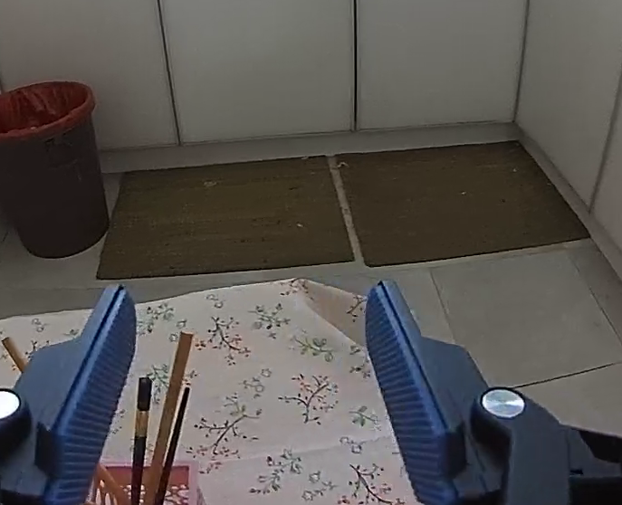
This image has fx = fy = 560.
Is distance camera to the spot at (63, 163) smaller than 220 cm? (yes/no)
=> yes
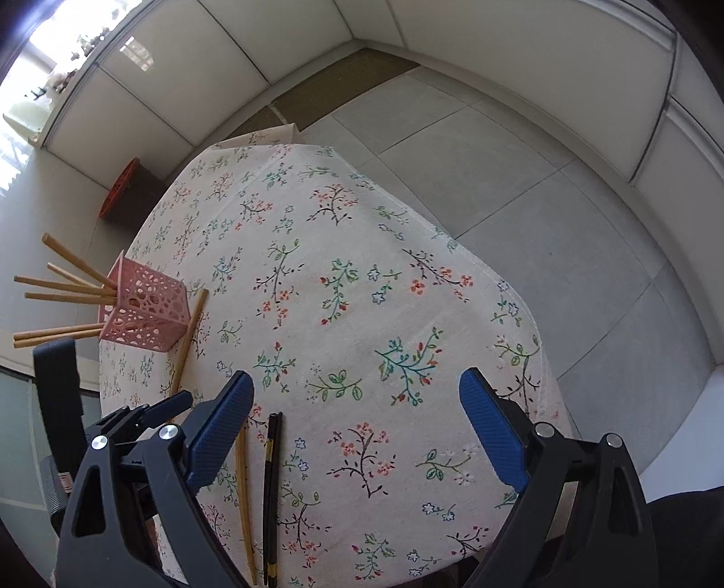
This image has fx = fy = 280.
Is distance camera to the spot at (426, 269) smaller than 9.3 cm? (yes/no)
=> no
